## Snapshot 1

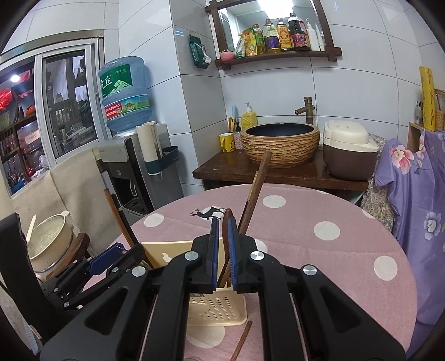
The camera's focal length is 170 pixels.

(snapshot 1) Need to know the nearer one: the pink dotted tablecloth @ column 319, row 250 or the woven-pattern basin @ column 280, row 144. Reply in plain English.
The nearer one is the pink dotted tablecloth.
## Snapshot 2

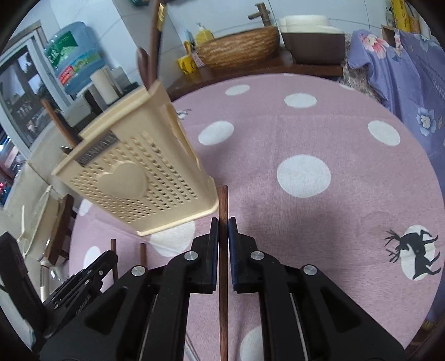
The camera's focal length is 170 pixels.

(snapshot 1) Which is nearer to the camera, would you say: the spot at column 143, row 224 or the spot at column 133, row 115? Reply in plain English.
The spot at column 143, row 224, it seems.
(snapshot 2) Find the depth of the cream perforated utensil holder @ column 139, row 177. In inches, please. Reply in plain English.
5.6 in.
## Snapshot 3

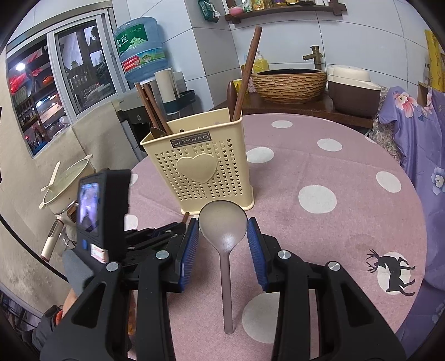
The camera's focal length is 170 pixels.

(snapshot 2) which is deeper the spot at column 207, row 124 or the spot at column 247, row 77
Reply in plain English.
The more distant is the spot at column 247, row 77.
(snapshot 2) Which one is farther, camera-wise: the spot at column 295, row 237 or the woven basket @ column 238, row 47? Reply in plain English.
The farther one is the woven basket @ column 238, row 47.
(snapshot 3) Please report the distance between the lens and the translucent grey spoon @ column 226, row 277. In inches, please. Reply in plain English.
Roughly 4.6 in.
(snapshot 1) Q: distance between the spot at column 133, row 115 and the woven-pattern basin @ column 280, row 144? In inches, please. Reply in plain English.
26.6 in or so.
